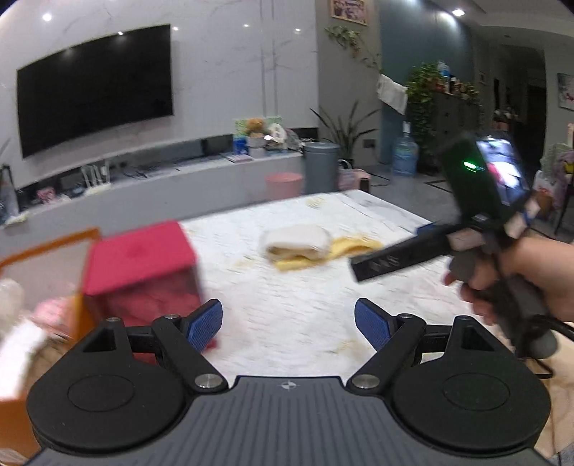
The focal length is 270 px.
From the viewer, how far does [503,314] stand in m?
0.150

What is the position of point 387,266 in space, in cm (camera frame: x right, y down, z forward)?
(7.4, 1.9, 19.1)

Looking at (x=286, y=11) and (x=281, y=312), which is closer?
(x=281, y=312)

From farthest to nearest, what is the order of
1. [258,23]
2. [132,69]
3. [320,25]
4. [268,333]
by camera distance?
[320,25], [258,23], [132,69], [268,333]

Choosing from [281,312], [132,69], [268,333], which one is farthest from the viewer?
[132,69]

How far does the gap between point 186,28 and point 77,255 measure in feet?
6.048

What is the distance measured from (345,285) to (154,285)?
0.255m

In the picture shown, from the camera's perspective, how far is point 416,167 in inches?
98.33

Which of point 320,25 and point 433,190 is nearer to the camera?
point 320,25

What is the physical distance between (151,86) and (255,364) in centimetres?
176.6

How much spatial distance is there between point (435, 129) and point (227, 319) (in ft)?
9.480

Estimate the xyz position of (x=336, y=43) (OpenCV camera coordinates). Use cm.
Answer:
(41.7, -169.4, 182.4)

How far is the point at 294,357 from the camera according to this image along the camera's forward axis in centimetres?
26.3

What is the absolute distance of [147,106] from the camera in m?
1.396

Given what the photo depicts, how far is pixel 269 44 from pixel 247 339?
82.10 inches

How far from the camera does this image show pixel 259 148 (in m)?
1.831

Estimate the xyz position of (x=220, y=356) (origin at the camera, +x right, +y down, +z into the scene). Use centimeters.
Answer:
(-7.3, 12.5, 26.6)

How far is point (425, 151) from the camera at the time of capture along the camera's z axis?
2.512 metres

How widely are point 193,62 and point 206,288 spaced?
177.6 centimetres

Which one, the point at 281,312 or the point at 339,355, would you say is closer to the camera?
the point at 339,355

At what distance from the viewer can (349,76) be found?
2008 mm

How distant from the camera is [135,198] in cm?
146.9

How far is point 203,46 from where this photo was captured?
1.444 m
